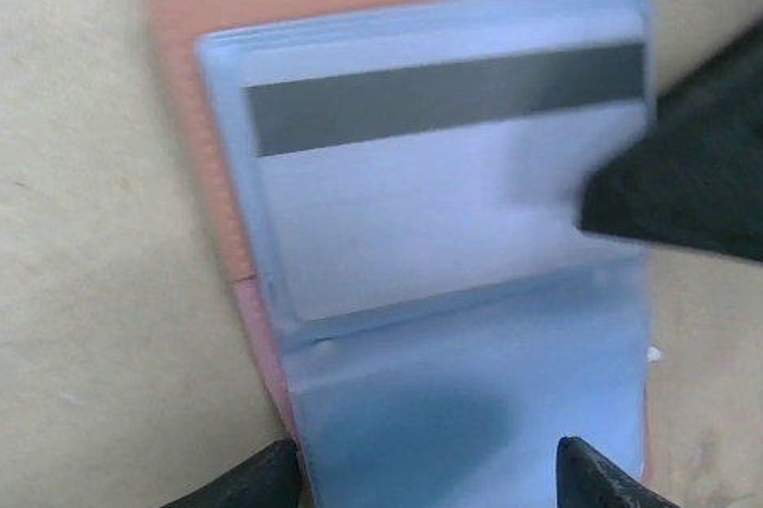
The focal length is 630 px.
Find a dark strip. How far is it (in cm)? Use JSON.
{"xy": [313, 114], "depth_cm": 11.9}
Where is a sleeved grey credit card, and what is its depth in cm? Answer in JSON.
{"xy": [412, 147], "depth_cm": 12.7}
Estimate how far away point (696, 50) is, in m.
0.18
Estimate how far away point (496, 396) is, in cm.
15.5
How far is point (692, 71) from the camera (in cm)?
17.8
